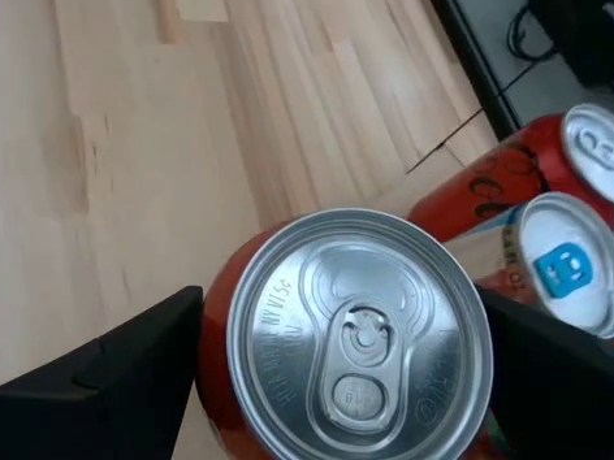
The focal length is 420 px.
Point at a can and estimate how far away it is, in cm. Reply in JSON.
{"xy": [345, 370], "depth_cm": 7.7}
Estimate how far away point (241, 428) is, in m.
0.074
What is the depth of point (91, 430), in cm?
5.9
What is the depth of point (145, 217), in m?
0.279
